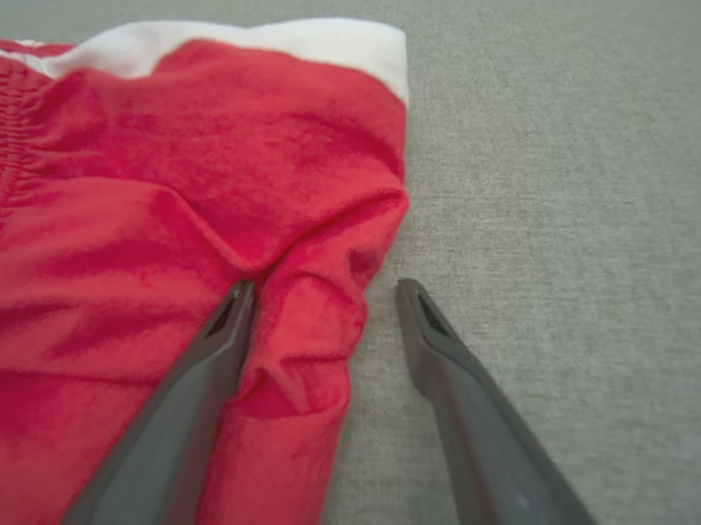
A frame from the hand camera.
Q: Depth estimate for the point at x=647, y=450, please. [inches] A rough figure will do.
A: about 3 in
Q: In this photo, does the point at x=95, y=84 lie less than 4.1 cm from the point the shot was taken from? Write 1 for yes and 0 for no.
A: 0
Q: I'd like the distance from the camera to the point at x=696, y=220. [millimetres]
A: about 121 mm
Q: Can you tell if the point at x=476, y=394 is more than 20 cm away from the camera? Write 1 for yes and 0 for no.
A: 0
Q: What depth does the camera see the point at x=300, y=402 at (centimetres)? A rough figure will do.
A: about 8 cm
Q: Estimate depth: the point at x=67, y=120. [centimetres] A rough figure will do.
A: about 10 cm
